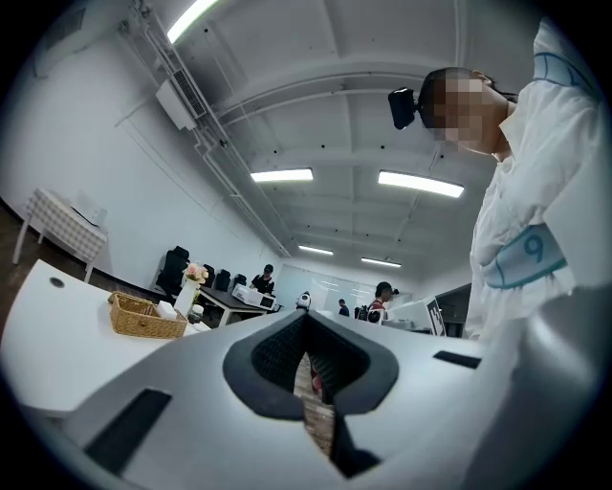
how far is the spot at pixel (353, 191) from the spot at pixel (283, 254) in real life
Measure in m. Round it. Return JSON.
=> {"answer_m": 4.0}
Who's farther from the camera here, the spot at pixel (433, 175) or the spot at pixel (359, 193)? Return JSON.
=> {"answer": "spot at pixel (359, 193)"}
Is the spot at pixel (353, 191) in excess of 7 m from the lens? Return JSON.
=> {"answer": false}
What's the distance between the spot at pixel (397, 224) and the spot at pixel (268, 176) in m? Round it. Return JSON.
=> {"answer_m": 3.5}
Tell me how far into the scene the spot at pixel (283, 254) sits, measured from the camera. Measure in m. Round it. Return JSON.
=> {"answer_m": 6.1}
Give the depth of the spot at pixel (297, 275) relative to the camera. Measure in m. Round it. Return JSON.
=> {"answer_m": 5.7}
